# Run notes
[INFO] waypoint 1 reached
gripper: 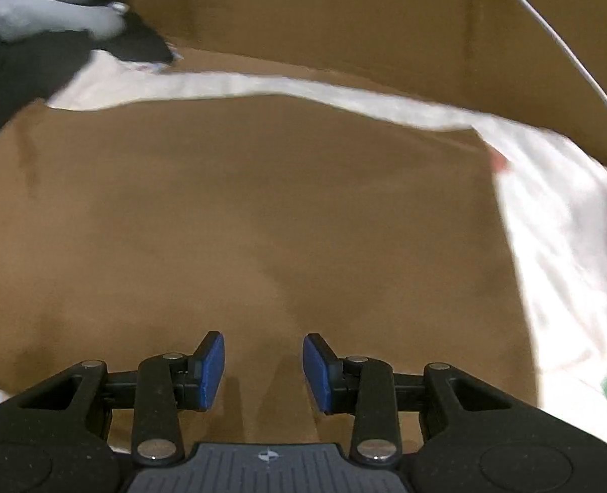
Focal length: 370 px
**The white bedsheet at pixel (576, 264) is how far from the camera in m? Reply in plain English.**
0.238 m or so.

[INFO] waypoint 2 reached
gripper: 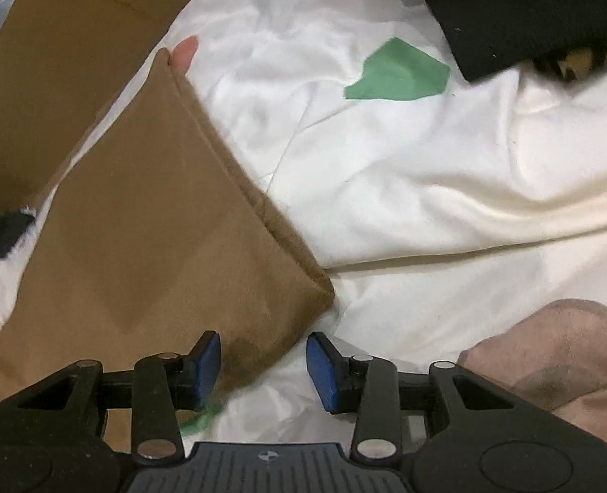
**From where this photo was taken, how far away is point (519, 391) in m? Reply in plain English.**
The camera is 0.085 m from point (519, 391).

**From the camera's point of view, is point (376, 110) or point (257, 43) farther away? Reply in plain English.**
Probably point (257, 43).

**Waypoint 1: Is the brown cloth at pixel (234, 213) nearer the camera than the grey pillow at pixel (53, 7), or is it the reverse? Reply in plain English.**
The brown cloth sits closer.

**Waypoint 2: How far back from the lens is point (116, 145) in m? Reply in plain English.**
It's roughly 0.316 m from the lens.

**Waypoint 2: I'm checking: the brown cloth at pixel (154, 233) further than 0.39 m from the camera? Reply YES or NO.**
NO

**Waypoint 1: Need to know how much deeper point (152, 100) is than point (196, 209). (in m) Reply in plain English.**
My estimate is 0.118 m.

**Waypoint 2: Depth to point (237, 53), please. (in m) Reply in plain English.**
Estimated at 0.250 m.

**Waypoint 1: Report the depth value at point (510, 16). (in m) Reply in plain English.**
Maybe 0.310 m.

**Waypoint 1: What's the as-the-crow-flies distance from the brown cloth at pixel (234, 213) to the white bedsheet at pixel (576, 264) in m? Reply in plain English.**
About 0.272 m, straight-line.

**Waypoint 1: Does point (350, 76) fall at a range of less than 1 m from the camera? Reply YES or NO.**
YES

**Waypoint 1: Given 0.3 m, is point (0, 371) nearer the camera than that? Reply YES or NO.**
YES

